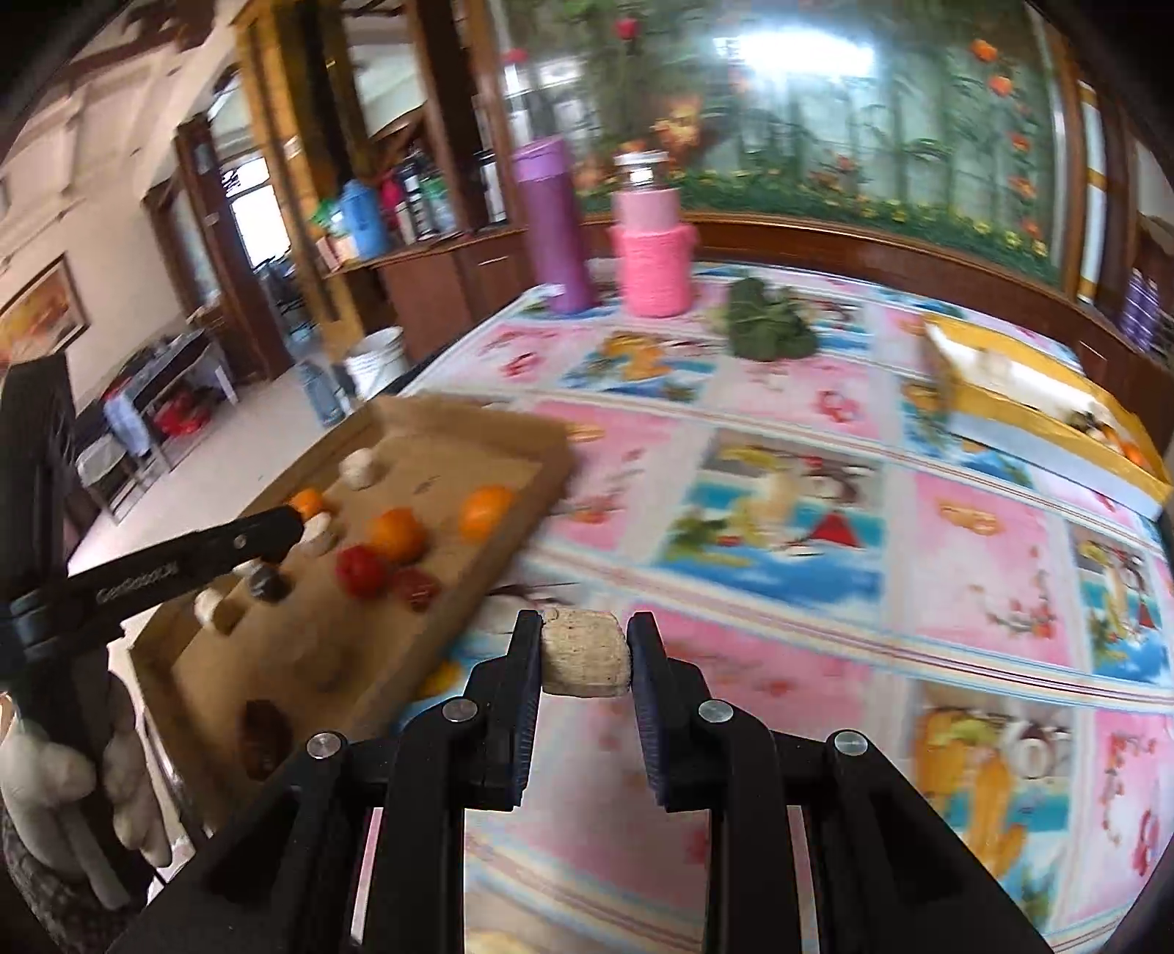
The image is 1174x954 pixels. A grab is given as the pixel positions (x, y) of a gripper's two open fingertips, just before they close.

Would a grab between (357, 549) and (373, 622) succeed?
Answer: Yes

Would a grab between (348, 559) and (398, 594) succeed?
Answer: Yes

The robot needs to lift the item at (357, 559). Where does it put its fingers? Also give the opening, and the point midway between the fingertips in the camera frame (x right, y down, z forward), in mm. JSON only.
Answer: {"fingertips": [[332, 608], [439, 515]], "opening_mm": 87, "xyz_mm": [-114, 32, 245]}

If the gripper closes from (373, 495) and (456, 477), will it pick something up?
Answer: No

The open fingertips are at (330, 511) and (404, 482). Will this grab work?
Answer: No

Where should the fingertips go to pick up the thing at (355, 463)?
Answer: [[339, 495], [392, 462]]

